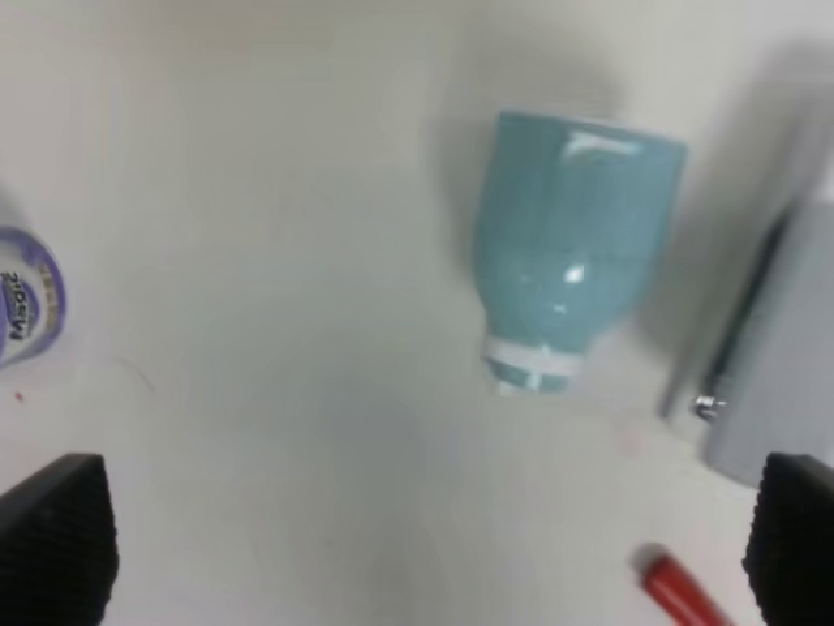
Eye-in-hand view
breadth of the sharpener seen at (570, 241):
5 cm
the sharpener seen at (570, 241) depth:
22 cm
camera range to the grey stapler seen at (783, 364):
23 cm
